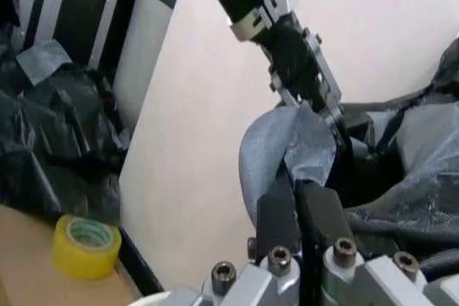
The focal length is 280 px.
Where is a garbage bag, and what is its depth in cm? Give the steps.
Pixel: (61, 137)
Endpoints: (49, 215), (66, 65)
Span in the image = √((66 - 49)² + (215 - 65)²) = 151 px
Actual span ≈ 37.4 cm
Distance from the camera = focal length · actual span / span in the image = 280 · 37.4 / 151 = 69.4 cm
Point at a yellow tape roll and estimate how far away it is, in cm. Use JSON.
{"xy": [76, 253], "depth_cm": 52.5}
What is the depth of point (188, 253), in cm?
61.0
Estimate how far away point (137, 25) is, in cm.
101.0
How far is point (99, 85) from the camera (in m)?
0.88
